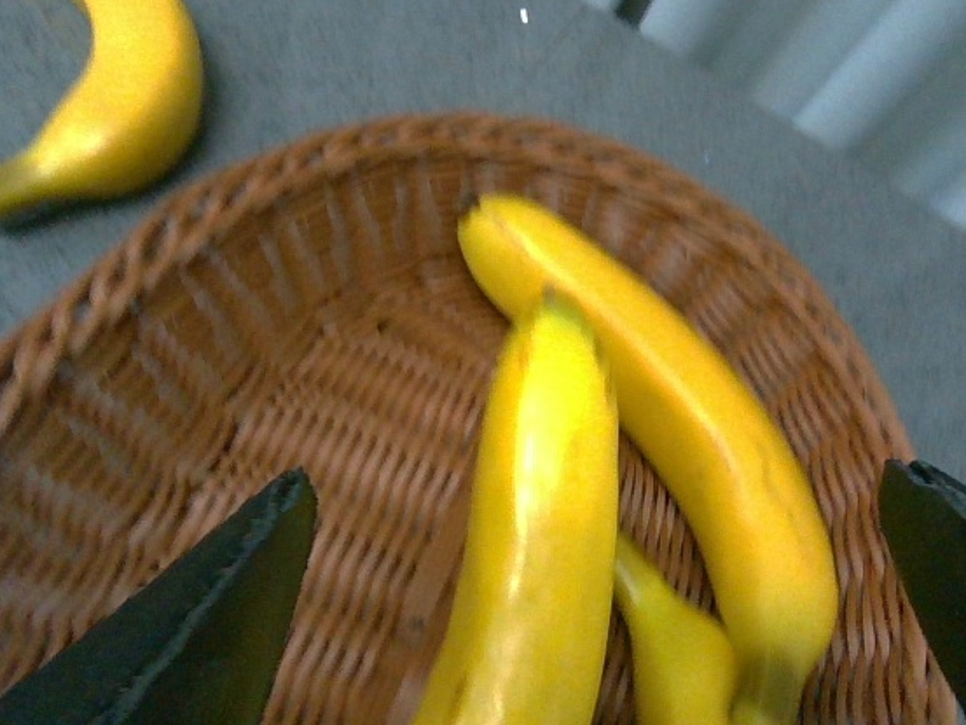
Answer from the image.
What direction, left or right, puts the gripper in line with the curved banana at (683, 659)? Tell me briefly. Right, as far as I can tell.
Where along the depth axis is the curved banana at (683, 659), counting from the camera? Tell me briefly. 7.9 inches.
